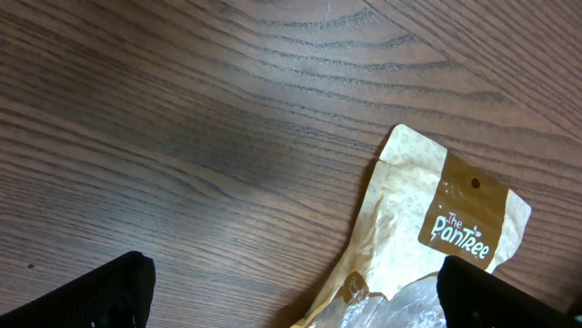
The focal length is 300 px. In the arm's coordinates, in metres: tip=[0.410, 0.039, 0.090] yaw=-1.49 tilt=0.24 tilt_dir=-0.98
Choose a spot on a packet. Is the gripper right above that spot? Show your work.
Packet: pixel (439, 212)
Where the gripper would land: (258, 167)
Error right in the picture ≈ 0.116 m
Error up in the picture ≈ -0.030 m
Picture right, in the arm's axes = (cos(yaw), sin(yaw)) = (cos(-1.49), sin(-1.49)) = (0.081, -0.997)
Picture up, in the arm's axes = (-sin(yaw), cos(yaw)) = (0.997, 0.081)
Move = error right × picture right + error up × picture up = 0.116 × (0.081, -0.997) + (-0.030) × (0.997, 0.081) = (-0.021, -0.118) m
Target = tip + move = (0.410, 0.039) + (-0.021, -0.118) = (0.389, -0.079) m
Distance to move = √((-0.021)² + (-0.118)²) = 0.120 m
Lined up (within 0.02 m)? 0.120 ≥ 0.02, so no
